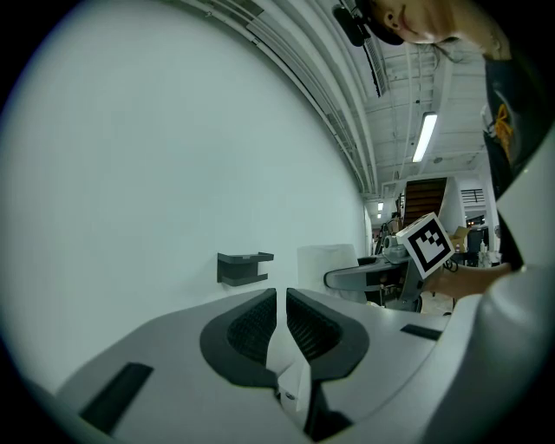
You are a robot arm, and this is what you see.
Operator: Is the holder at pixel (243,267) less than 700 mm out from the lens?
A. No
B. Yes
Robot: B. Yes
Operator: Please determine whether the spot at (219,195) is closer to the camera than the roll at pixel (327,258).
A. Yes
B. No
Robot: B. No
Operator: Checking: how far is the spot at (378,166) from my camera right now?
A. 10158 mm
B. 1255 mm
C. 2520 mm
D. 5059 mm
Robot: C. 2520 mm
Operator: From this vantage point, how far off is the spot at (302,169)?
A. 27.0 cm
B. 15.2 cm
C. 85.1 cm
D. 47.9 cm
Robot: C. 85.1 cm
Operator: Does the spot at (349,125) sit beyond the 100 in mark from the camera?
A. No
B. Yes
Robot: A. No
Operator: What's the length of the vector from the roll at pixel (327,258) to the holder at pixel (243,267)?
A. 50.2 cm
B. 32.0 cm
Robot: B. 32.0 cm
